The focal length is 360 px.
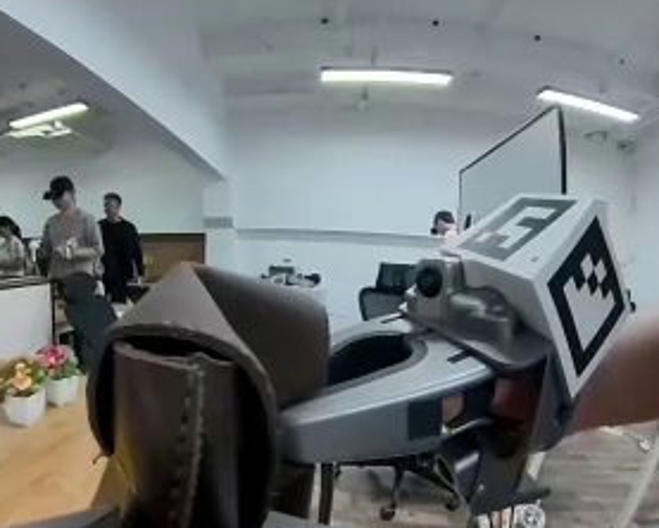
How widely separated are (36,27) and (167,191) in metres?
3.733

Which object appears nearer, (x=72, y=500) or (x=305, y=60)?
(x=72, y=500)

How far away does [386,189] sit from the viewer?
4.846 metres

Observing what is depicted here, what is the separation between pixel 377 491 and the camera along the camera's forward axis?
177.6cm

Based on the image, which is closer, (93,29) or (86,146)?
(93,29)

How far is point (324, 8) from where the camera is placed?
326.8 centimetres

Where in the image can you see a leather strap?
(177,519)

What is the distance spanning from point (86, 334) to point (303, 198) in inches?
147.70

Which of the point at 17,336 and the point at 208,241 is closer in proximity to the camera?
the point at 17,336

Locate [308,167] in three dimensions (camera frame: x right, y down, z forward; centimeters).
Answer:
(-23.2, -123.1, 478.1)

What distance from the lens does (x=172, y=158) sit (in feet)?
15.705

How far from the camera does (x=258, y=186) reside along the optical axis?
15.552ft

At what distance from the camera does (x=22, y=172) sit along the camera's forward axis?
13.976ft

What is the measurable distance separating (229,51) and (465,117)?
3.058 metres

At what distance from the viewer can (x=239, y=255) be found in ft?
15.567

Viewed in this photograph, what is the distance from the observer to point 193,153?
3.409 m

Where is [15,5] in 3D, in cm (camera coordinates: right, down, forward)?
(-116.4, -122.2, 101.0)

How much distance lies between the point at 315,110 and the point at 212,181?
5.345ft
